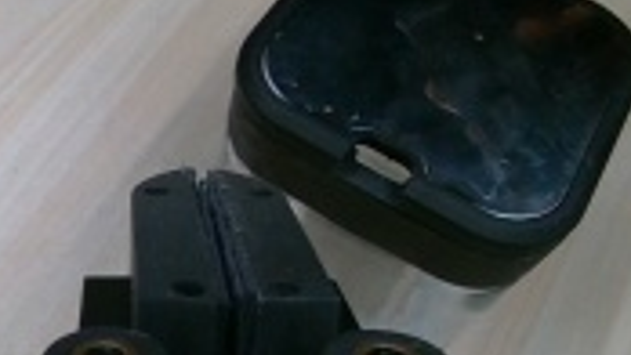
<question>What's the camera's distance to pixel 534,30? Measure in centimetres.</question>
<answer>18.6cm</answer>
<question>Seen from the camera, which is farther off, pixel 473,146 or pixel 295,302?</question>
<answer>Pixel 473,146</answer>
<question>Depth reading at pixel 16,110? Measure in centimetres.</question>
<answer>24.7cm</answer>
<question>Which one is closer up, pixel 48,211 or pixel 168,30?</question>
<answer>Pixel 48,211</answer>
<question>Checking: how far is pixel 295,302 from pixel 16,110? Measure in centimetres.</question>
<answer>19.6cm</answer>
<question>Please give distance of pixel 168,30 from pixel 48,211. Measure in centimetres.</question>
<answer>8.5cm</answer>
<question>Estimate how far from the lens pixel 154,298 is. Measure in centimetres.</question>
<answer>7.8cm</answer>
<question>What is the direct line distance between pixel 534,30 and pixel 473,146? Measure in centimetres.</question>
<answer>3.8cm</answer>
